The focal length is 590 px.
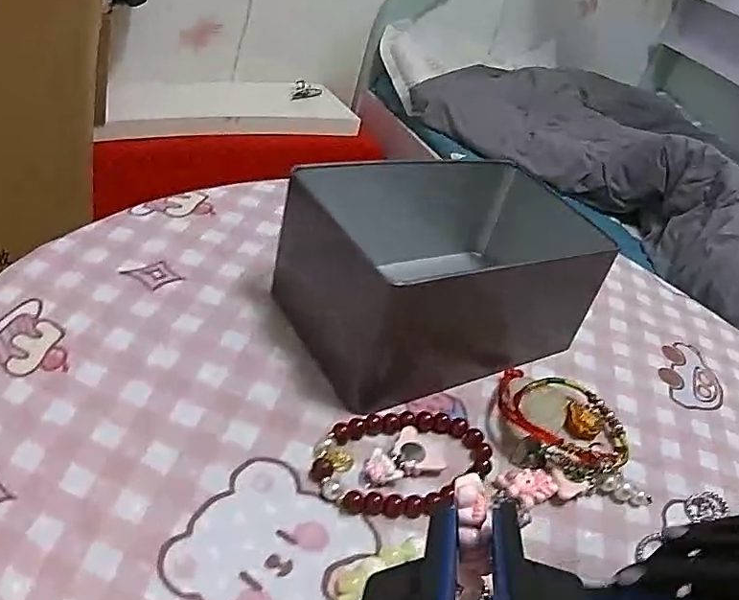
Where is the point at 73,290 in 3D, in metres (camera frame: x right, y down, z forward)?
(-0.147, -0.008, 0.267)

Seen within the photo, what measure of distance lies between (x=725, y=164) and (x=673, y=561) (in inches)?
43.16

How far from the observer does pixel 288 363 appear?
25.9 cm

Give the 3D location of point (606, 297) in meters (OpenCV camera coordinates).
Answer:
(0.153, -0.004, 0.363)

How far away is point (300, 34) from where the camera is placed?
1522 millimetres

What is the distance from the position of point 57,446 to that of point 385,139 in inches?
56.81

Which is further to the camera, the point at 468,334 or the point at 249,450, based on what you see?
the point at 468,334

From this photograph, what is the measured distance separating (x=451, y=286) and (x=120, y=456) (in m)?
0.140

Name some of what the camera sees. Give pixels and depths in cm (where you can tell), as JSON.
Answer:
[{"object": "open grey metal tin", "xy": [441, 271]}, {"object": "grey duvet", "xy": [643, 165], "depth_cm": 113.9}, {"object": "pink checked cloth", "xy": [85, 473], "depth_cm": 19.1}, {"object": "pink charm necklace", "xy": [470, 497]}, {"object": "red-and-green cord bangle", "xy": [560, 419]}, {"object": "dark red bead bracelet", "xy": [402, 458]}]

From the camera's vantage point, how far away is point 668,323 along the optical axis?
1.188 ft

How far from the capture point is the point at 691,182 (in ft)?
3.451

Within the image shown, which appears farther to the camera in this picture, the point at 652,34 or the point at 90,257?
the point at 652,34

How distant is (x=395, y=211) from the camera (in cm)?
31.2

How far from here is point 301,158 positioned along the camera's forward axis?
138.5 cm

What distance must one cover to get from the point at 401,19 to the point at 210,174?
722mm

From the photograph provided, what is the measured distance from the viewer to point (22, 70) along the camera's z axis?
698 millimetres

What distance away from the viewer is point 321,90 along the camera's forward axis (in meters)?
1.554

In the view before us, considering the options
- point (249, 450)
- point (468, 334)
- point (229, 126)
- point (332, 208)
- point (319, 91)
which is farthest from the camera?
point (319, 91)
